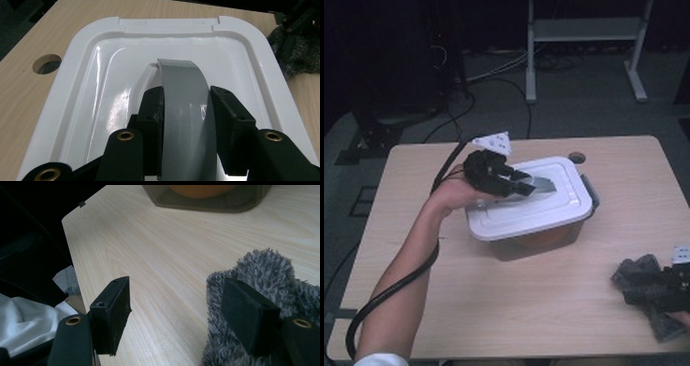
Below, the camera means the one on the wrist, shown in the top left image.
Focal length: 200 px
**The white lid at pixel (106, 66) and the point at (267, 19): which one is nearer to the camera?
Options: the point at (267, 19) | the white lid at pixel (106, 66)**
the white lid at pixel (106, 66)

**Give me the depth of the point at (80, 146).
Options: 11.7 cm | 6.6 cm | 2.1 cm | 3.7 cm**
11.7 cm

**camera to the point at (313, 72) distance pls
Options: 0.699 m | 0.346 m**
0.346 m

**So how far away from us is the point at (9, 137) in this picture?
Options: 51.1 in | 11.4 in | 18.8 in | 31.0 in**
11.4 in

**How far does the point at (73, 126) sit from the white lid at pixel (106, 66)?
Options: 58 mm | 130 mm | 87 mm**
58 mm

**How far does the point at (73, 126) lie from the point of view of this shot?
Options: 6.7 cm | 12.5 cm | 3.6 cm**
12.5 cm

